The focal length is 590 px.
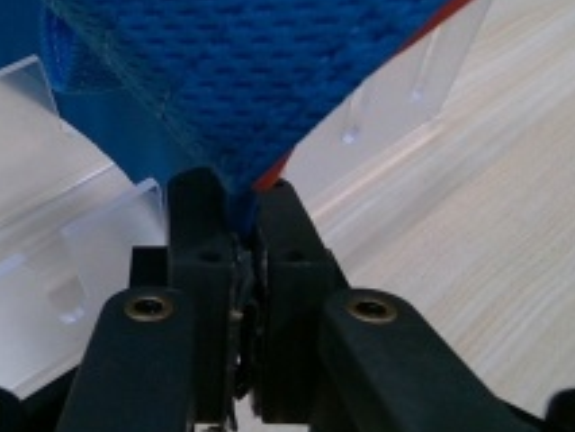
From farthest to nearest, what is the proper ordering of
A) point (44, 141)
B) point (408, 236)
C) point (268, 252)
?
point (408, 236) → point (44, 141) → point (268, 252)

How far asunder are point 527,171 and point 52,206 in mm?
203

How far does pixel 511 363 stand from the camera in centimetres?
21.9

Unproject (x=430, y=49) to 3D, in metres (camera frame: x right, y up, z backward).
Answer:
(0.051, 0.061, -0.224)

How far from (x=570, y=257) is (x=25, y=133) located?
0.698 feet

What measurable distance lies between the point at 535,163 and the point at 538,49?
0.279 ft

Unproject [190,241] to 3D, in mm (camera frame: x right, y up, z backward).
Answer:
(-14, -4, -85)

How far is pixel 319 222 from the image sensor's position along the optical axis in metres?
0.244

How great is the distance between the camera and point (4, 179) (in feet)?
0.675

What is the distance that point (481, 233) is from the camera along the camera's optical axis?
0.827 feet

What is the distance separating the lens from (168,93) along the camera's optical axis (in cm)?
8.3

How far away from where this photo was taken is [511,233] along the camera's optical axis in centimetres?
25.4

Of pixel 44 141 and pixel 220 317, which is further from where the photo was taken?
pixel 44 141

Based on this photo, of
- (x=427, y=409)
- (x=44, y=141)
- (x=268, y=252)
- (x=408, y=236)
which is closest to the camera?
(x=427, y=409)

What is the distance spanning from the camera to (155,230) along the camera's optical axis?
0.158 meters

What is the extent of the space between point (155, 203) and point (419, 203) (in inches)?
5.56

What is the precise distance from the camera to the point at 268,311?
0.273ft

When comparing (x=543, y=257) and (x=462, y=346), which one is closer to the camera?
(x=462, y=346)

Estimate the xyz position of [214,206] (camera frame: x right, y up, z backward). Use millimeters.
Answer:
(-12, 2, -96)

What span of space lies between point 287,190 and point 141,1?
0.044 metres

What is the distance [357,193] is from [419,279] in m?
0.045

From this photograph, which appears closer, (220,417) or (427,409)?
(427,409)

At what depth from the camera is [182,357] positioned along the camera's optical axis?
0.212ft
